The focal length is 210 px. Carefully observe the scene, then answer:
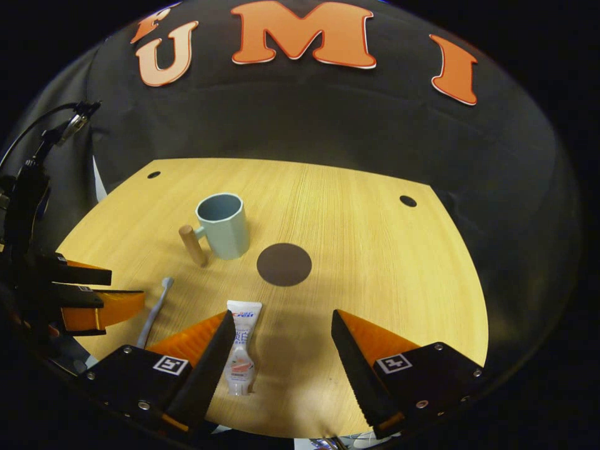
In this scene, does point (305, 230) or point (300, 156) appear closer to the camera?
point (305, 230)

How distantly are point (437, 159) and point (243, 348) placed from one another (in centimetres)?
66.9

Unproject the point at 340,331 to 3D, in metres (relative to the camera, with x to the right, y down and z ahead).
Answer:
(0.031, 0.081, 0.122)

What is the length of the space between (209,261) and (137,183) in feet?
1.603

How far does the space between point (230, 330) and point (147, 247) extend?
0.301m

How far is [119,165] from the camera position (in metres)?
0.589

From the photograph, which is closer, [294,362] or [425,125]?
[294,362]

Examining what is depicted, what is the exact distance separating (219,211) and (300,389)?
30.4 centimetres

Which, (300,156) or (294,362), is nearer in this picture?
(294,362)

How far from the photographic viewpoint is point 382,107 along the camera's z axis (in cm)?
41.2

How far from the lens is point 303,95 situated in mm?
433

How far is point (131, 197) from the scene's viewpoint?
0.441 meters

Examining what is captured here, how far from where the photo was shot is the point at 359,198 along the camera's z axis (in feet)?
1.525

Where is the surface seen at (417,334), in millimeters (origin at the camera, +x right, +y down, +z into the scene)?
(178, 170, 221)

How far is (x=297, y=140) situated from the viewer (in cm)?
54.5

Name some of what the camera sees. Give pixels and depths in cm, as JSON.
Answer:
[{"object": "dark round coaster", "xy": [284, 264], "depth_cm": 30.7}, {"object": "white toothpaste tube", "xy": [242, 345], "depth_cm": 18.9}, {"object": "toothbrush", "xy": [154, 311], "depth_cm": 21.4}, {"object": "cup", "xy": [222, 225], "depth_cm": 25.2}]

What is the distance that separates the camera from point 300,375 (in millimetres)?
179

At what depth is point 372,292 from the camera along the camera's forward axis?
27.8cm
